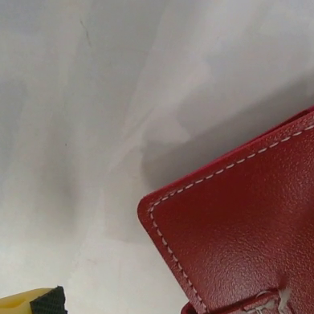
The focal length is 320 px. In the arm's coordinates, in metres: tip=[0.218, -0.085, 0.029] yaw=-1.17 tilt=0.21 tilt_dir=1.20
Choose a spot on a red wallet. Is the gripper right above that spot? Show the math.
Red wallet: pixel (305, 217)
Where the gripper would land: (205, 299)
Gap right in the picture ~ 0.028 m
Gap up in the picture ~ 0.027 m
Picture right, in the arm's axes = (cos(yaw), sin(yaw)) = (cos(-1.17), sin(-1.17)) = (0.390, -0.921)
Picture up, in the arm's axes = (-sin(yaw), cos(yaw)) = (0.921, 0.390)
Move = gap right * picture right + gap up * picture up = 0.028 * (0.390, -0.921) + 0.027 * (0.921, 0.390) = (0.036, -0.015) m
Target = tip + move = (0.218, -0.085) + (0.036, -0.015) = (0.254, -0.100) m
Length of the move = sqrt(0.036**2 + (-0.015)**2) = 0.039 m
Lined up (within 0.02 m)? 0.039 >= 0.02, so no
